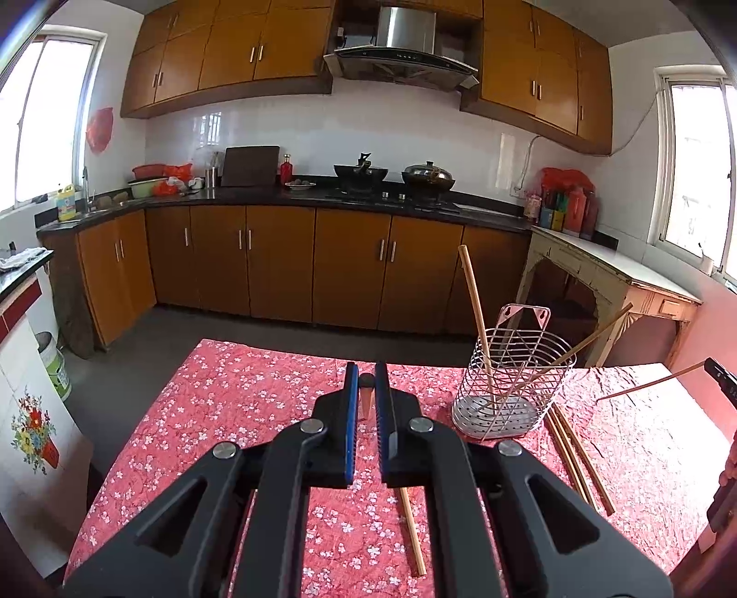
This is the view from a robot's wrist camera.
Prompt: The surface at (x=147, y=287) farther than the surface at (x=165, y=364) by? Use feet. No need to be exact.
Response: The surface at (x=147, y=287) is farther by 1 foot.

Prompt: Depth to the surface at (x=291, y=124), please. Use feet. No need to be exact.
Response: Estimated at 5 feet.

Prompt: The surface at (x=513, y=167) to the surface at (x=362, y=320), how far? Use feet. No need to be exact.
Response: ~5 feet

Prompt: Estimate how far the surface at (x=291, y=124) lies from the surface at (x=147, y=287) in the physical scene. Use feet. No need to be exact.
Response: Approximately 5 feet.

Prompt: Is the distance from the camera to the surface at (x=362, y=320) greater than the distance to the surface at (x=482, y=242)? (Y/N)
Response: Y

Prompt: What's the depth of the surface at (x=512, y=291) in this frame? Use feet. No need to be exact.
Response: That's 5 feet.

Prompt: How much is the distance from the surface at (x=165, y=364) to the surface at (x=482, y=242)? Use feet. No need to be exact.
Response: My estimate is 6 feet.

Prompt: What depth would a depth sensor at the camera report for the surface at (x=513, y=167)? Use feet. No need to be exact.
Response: About 6 feet.

